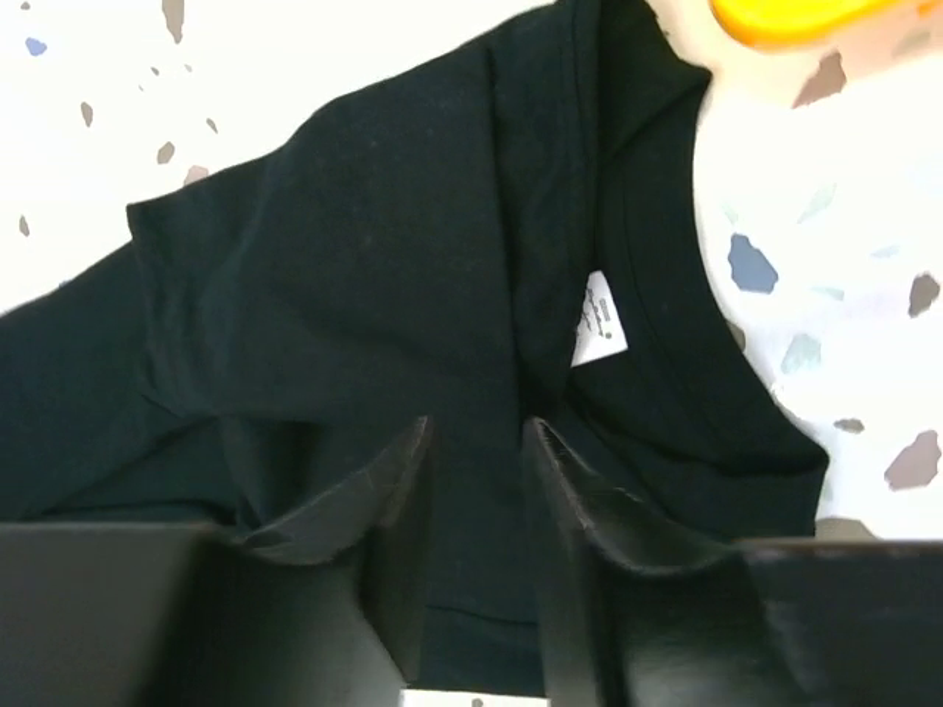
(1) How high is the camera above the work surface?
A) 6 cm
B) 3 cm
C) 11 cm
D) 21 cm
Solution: D)
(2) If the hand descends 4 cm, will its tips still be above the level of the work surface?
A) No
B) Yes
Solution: B)
